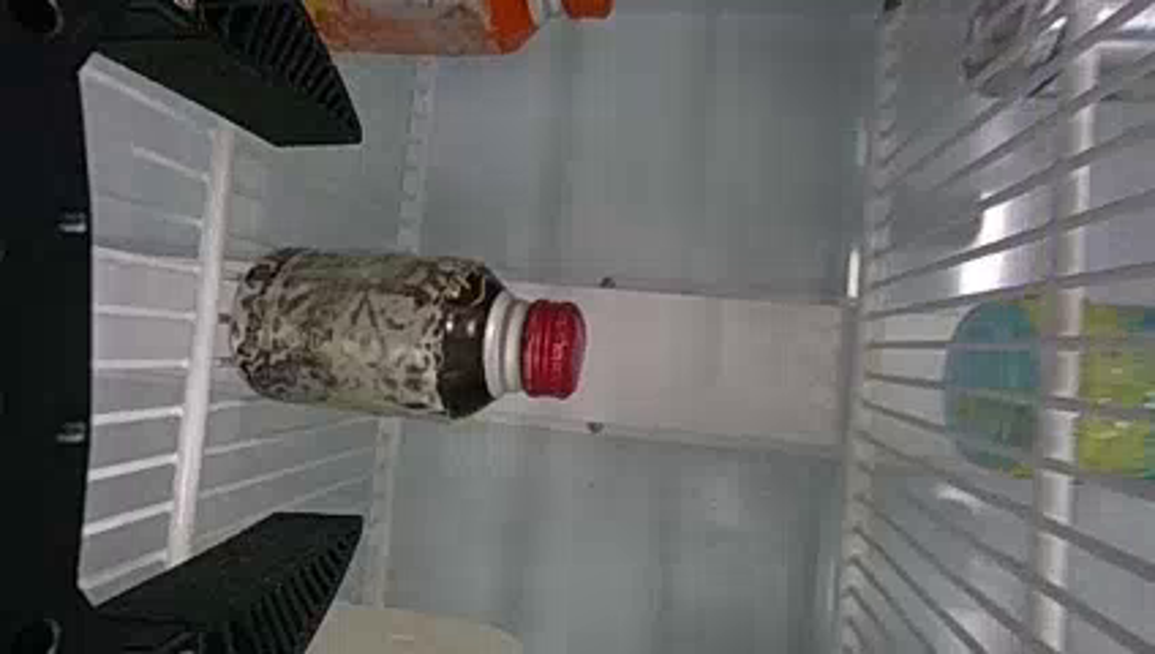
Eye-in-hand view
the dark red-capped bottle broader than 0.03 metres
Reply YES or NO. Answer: YES
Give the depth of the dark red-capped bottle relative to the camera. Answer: 0.21 metres
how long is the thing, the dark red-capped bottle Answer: 0.13 metres
